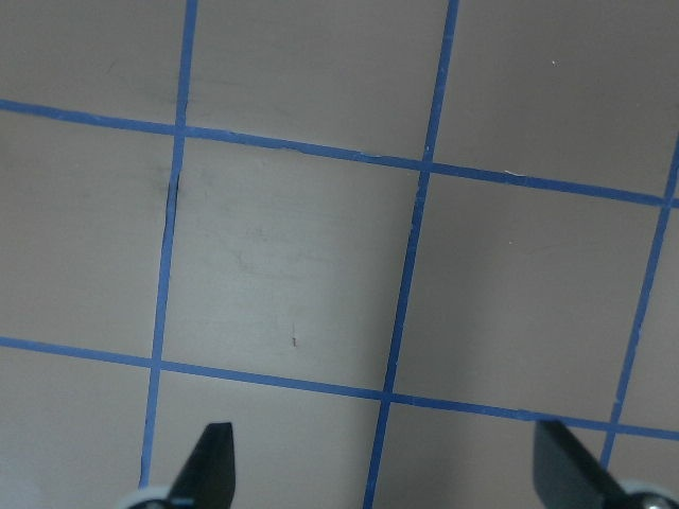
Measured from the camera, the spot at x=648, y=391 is 20 inches away.
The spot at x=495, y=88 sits 18 inches from the camera.
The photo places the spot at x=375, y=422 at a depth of 20 inches.
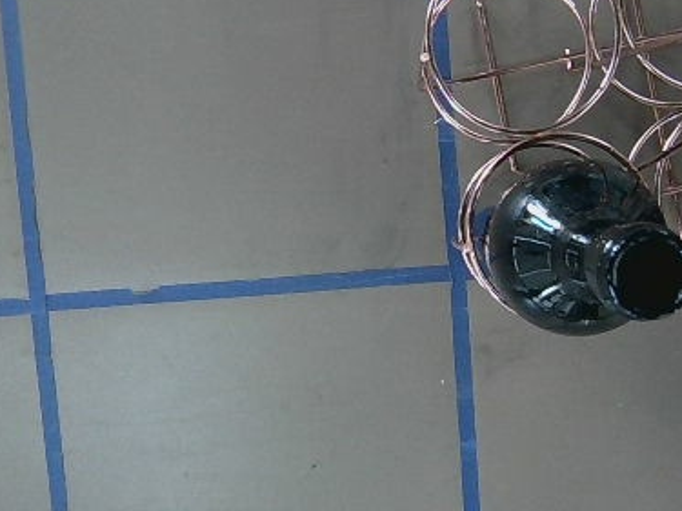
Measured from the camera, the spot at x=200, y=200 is 20 inches away.
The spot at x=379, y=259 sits 19 inches from the camera.
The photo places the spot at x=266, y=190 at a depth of 20 inches.
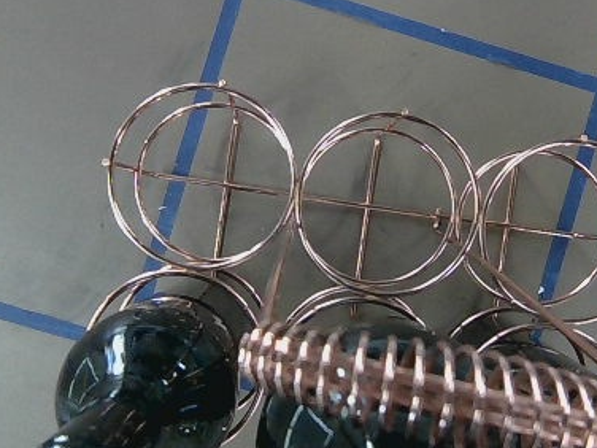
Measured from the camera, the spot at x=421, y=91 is 18 inches away.
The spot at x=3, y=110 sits 18 inches from the camera.
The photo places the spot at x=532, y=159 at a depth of 18 inches.
